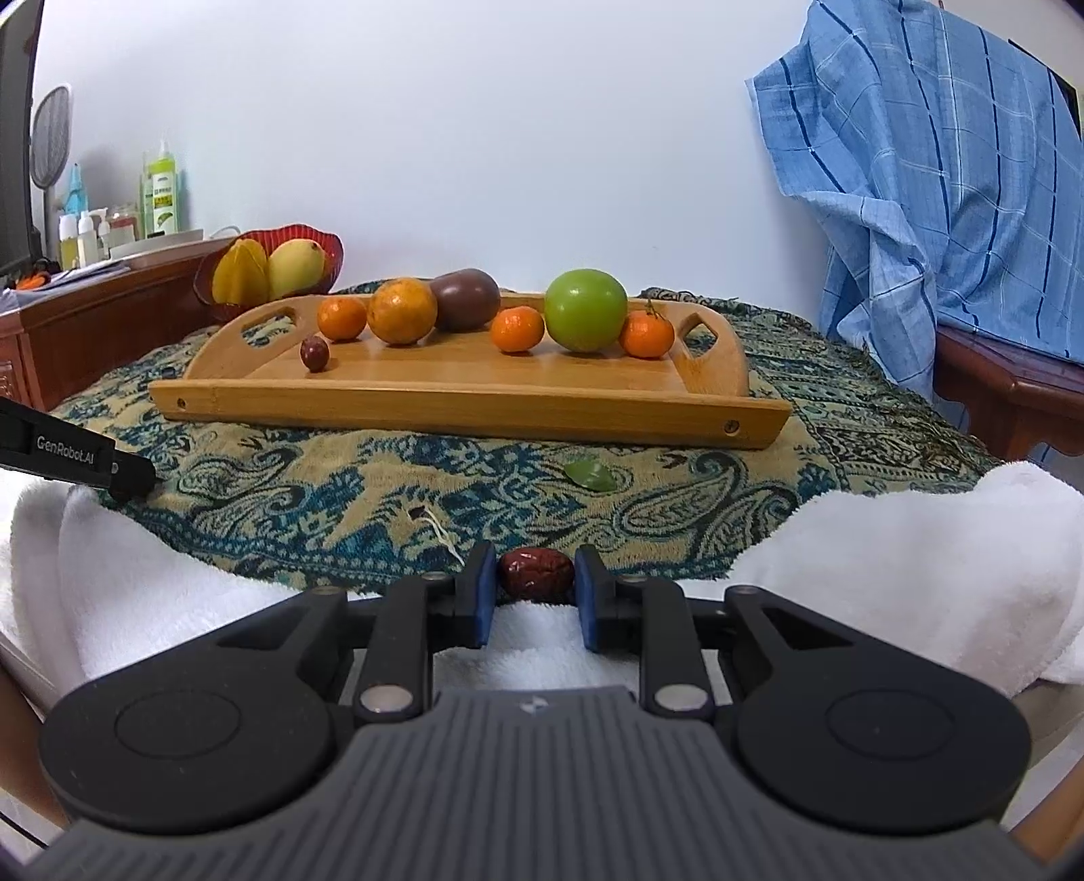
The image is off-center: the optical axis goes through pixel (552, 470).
Prompt: Where is the green apple located with respect to the camera? Answer as x, y, z in centimeters, with axes x right, y down, z forward.
Response: (3.1, -8.7, 32.4)

